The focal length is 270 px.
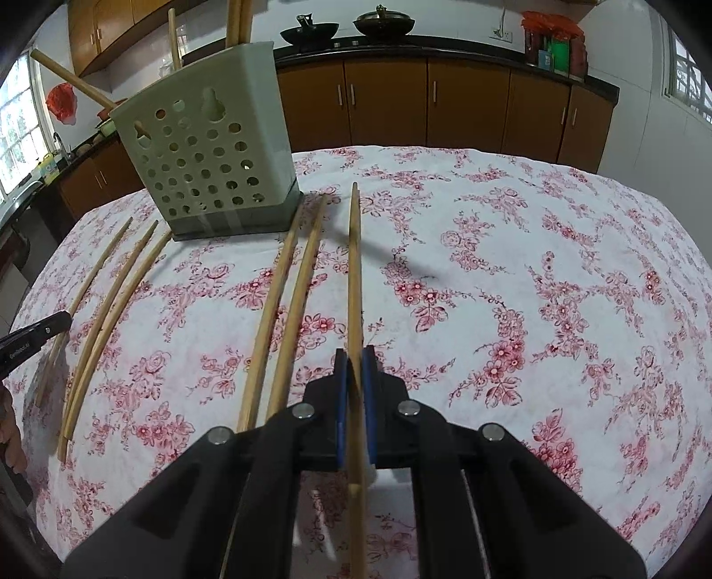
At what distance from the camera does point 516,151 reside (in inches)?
44.68

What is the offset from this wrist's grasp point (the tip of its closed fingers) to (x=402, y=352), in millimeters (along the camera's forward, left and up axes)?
(3, -23, 6)

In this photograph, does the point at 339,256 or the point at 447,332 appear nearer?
the point at 447,332

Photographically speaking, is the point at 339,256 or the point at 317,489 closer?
the point at 317,489

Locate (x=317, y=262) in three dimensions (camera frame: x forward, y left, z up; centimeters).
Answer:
(17.9, 2.4, 1.9)

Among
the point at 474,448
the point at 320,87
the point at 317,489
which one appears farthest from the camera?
the point at 320,87

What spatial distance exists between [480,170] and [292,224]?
0.21m

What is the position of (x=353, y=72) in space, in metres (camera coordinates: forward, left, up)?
(0.945, 0.005, 0.984)

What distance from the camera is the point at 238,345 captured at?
5.58 inches

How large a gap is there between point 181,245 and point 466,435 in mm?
254

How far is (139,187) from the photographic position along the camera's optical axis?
4.466 feet

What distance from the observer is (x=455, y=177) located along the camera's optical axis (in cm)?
24.5

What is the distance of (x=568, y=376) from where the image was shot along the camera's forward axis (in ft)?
0.35

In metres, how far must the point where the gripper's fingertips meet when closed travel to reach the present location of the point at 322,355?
0.02

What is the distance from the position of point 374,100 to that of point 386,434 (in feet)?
4.42

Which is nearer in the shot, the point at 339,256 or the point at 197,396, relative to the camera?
the point at 197,396

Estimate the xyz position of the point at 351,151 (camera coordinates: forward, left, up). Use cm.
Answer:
(29.6, 0.3, 16.6)

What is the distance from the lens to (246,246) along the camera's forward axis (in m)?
0.20

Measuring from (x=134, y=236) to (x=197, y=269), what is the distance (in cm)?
15.6

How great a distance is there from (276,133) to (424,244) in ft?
0.43

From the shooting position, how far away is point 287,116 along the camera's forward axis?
1115 millimetres

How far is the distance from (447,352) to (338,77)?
1.31 meters

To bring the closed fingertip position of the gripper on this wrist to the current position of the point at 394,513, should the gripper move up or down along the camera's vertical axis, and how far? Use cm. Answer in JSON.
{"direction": "down", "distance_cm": 5.4}

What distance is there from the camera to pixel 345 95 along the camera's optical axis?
1.03 meters

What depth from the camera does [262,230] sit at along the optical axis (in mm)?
207

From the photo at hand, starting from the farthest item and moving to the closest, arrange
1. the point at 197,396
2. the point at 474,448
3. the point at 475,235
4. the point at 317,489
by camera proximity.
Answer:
1. the point at 475,235
2. the point at 197,396
3. the point at 317,489
4. the point at 474,448

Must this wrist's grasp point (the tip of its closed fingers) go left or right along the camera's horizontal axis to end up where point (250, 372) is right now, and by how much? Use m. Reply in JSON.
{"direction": "left", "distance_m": 0.054}
